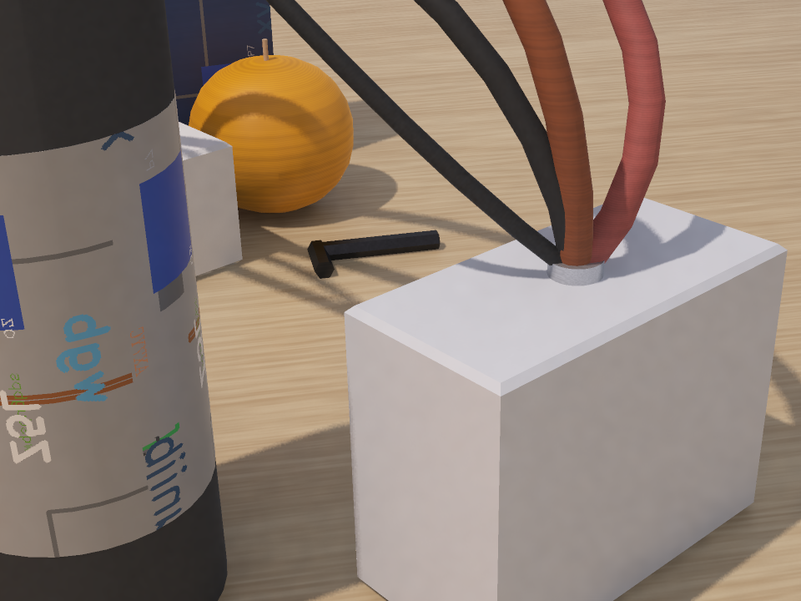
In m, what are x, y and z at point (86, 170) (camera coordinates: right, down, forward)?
(-0.071, -0.029, 0.275)

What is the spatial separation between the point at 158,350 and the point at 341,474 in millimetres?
124

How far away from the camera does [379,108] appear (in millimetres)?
306

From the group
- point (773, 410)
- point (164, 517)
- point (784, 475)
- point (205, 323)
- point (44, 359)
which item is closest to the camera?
point (44, 359)

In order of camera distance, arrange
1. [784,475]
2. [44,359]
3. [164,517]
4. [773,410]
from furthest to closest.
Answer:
[773,410]
[784,475]
[164,517]
[44,359]

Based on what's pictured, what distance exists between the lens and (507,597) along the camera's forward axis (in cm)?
31.4

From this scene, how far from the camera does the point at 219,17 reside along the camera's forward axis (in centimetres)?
62.1

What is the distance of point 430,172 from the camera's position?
666 mm

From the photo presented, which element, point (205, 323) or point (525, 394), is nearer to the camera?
point (525, 394)

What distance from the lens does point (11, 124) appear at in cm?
26.3

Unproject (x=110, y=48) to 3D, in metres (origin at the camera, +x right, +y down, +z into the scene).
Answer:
(-0.064, -0.056, 0.269)

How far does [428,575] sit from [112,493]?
0.289 ft

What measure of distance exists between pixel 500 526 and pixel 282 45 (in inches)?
26.06

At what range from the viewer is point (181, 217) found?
1.010 feet

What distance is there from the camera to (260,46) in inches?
25.00

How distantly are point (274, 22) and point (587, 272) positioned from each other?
0.689m

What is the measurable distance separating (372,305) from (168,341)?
0.178 ft

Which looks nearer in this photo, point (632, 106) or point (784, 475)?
point (632, 106)

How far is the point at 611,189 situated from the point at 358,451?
0.100 meters

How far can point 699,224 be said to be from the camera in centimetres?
36.4

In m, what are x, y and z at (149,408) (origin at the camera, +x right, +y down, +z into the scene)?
(-0.064, 0.028, 0.310)

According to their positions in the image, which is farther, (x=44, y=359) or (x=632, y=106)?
(x=632, y=106)

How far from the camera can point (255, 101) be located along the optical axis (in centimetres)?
57.3
